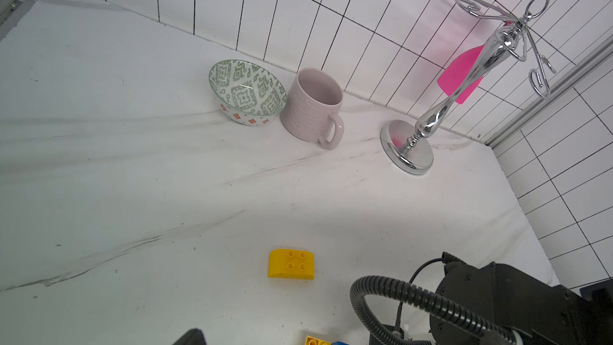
Relative to where the hand is now, is the long yellow brick left or right?
Left.
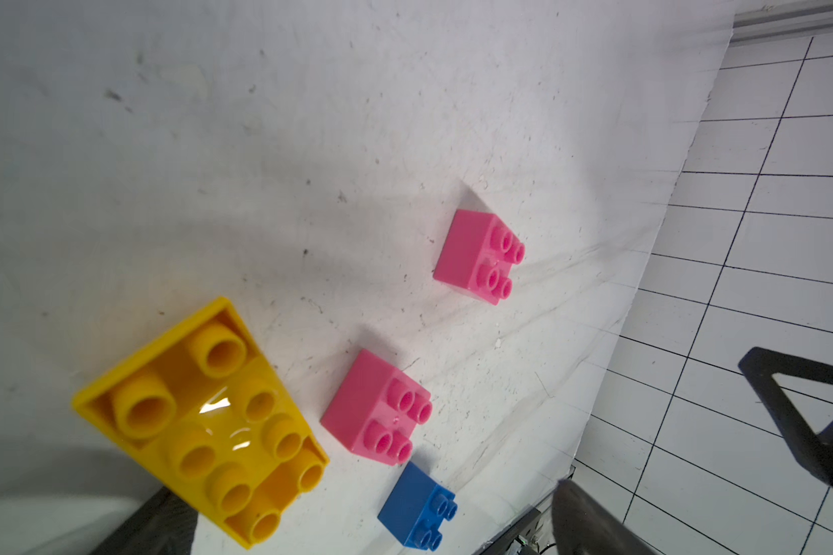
Relative to where the hand is now, is the long yellow brick left or right?
Left.
